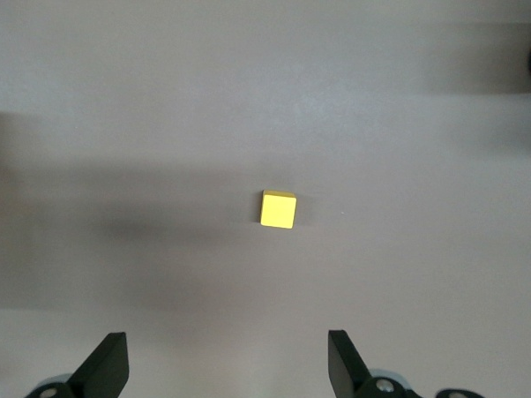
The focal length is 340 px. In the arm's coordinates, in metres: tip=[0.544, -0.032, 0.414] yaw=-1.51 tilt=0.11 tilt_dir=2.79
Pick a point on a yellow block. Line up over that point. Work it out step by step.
Yellow block: at (279, 203)
Going straight down, the gripper lands at: (252, 196)
Gap right in the picture ≈ 0.042 m
Gap up in the picture ≈ -0.004 m
Picture right, in the arm's axes = (cos(yaw), sin(yaw)) = (cos(-1.51), sin(-1.51)) = (0.061, -0.998)
Picture up, in the arm's axes = (-sin(yaw), cos(yaw)) = (0.998, 0.061)
Move = gap right * picture right + gap up * picture up = 0.042 * (0.061, -0.998) + (-0.004) * (0.998, 0.061) = (-0.001, -0.042) m
Goal = tip + move = (0.544, -0.032) + (-0.001, -0.042) = (0.543, -0.074) m
Length of the move = sqrt((-0.001)^2 + (-0.042)^2) = 0.042 m
Lined up to begin with (within 0.02 m)? 0.042 >= 0.02, so no
